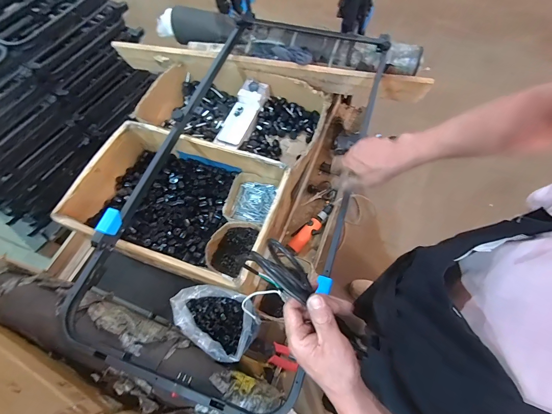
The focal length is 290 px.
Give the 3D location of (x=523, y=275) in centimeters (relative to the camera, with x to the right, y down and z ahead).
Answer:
(23.9, 6.6, 28.4)

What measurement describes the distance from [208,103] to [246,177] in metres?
0.387

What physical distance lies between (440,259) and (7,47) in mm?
1649

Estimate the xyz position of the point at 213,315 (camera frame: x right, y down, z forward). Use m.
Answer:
(-0.144, 0.250, 0.679)

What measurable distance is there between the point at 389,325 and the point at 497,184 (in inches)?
56.42

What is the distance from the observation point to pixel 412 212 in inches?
67.97

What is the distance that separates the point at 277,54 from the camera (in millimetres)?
983

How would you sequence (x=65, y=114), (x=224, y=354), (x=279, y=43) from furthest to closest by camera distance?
(x=65, y=114) → (x=279, y=43) → (x=224, y=354)

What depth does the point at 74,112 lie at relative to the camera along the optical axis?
1.387m

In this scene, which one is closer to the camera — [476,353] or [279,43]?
[476,353]

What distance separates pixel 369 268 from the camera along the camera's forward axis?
1482 millimetres

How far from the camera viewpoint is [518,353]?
10.21 inches

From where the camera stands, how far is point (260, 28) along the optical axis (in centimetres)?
101.1

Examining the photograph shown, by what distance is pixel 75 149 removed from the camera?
148.5 centimetres

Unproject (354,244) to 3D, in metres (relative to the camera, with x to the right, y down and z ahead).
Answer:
(0.398, 0.192, 1.488)

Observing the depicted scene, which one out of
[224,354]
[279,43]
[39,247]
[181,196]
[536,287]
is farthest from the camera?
[39,247]

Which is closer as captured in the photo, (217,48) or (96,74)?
(217,48)

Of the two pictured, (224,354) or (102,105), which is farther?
(102,105)

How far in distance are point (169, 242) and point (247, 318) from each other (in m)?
0.339

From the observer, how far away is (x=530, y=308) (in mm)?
267

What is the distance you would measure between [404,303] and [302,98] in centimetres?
80.7

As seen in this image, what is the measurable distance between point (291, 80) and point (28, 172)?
1284mm

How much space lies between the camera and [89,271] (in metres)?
0.622
